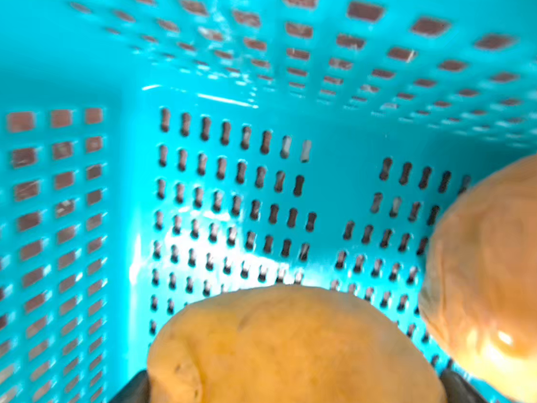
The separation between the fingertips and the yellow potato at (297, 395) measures 2.4 centimeters.
